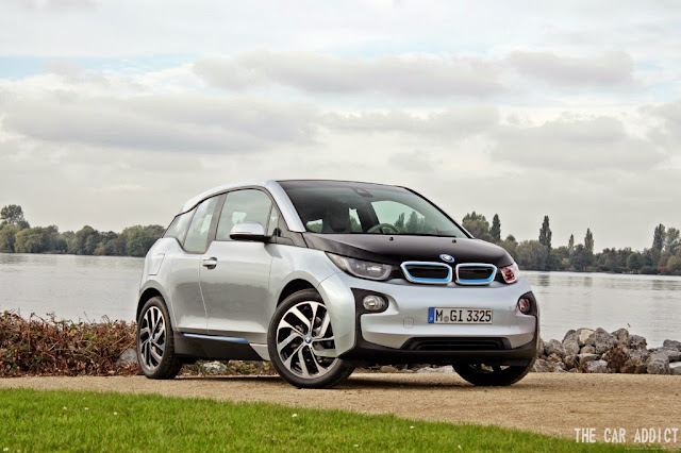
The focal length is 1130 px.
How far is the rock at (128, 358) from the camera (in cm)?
1496.9
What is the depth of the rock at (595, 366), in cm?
1912.5
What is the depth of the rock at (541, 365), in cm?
1881.2
